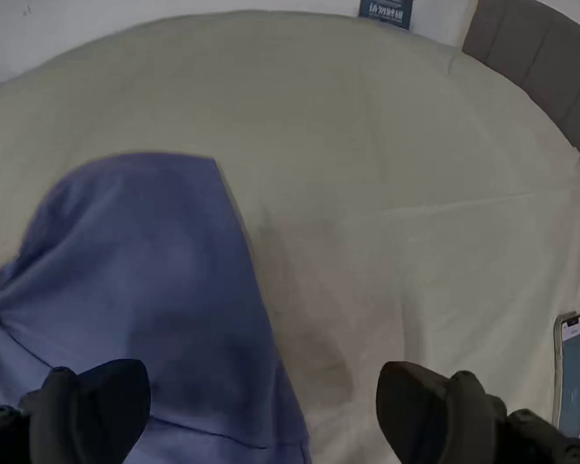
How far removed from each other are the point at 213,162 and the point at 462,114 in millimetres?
304

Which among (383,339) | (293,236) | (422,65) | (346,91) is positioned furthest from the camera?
(422,65)

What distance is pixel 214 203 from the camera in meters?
0.151

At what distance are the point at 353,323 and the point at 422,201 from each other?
0.343 ft

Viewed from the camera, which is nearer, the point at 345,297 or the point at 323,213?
the point at 345,297

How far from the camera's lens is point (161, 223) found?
14.0 centimetres

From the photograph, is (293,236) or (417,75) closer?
(293,236)

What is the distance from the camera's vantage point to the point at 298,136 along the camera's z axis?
19.0cm

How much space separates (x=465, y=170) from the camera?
0.629 feet

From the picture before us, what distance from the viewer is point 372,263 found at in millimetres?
139

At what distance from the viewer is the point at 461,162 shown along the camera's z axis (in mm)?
197

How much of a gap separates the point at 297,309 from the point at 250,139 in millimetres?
132

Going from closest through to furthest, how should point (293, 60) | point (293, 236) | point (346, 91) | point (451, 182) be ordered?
1. point (293, 236)
2. point (451, 182)
3. point (346, 91)
4. point (293, 60)

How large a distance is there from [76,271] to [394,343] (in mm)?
192

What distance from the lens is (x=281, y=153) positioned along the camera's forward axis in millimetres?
178

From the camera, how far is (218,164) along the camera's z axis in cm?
16.8

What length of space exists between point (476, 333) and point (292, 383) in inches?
4.58

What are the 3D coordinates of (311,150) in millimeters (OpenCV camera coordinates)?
(16, -61, 182)

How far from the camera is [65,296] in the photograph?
12.5cm

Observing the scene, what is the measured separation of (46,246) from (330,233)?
194 mm

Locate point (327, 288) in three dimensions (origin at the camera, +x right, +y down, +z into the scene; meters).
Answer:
(0.020, 0.029, 0.129)

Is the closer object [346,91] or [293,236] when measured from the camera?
[293,236]

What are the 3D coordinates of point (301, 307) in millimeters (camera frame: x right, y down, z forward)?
(6, 38, 122)
